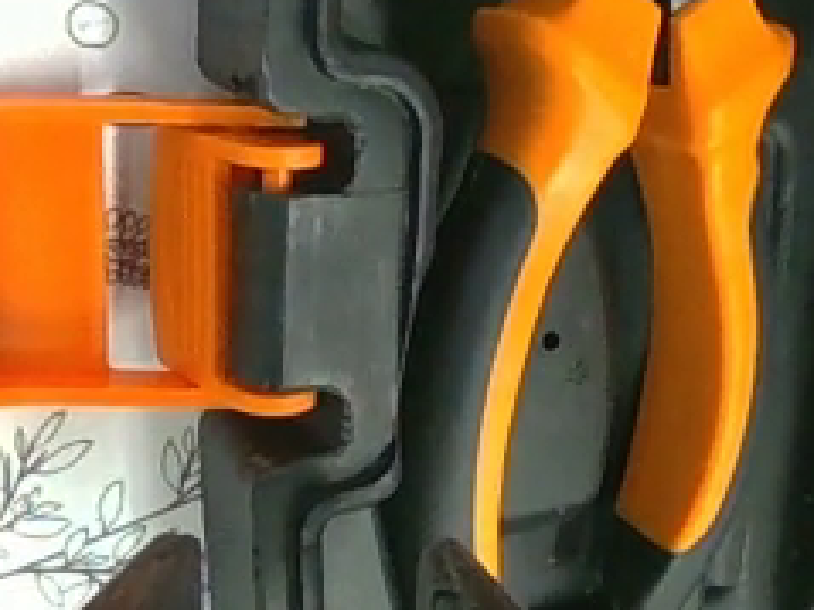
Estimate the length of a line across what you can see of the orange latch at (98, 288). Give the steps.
Real size ~ 3.6 cm
Edge pixels: (96, 402), (104, 95)
Size in pixels = sqrt((104 - 96)**2 + (402 - 95)**2) = 307 px
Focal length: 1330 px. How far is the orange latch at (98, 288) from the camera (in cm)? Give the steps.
Distance from the camera = focal length * real size / size in pixels = 1330 * 3.6 / 307 = 15.6 cm
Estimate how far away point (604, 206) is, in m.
0.179
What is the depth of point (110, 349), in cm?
17.2
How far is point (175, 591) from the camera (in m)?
0.127
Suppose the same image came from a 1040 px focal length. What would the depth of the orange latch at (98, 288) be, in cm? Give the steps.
Distance from the camera = focal length * real size / size in pixels = 1040 * 3.6 / 307 = 12.2 cm
